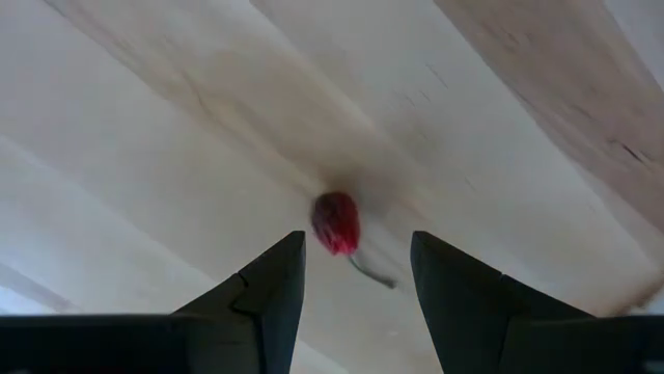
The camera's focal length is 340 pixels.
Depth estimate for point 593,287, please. 159 mm
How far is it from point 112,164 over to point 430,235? 116 mm
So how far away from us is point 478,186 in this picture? 139 mm
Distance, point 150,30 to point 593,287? 216 mm
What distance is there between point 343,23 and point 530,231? 117 mm
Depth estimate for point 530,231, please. 147 mm
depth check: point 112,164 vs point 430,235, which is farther Point 112,164
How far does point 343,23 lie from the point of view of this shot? 117 mm
